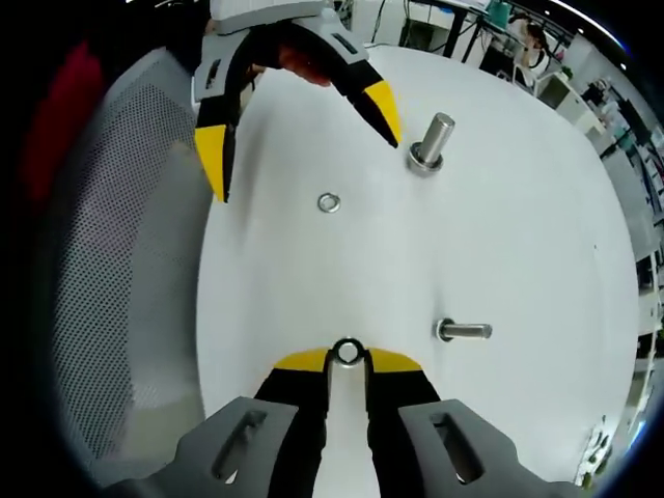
Pixel x=271, y=119 or the small washer located at x=350, y=350: which one is farther away from the camera?

Pixel x=271, y=119

Measure the small upright bolt located at x=462, y=331 to the small washer located at x=350, y=350, straight line. A rough figure will do. Spell it out.

Eight centimetres

Which of pixel x=370, y=214 and the small upright bolt located at x=462, y=331 is the camera farther from?

Pixel x=370, y=214

What's the camera depth reading for pixel x=317, y=163? A rough figure will do. Spell it out.

Twenty centimetres

What's the z-distance of pixel x=274, y=275 from the camera? A rough figure will do. Spell it out.

Seventeen centimetres

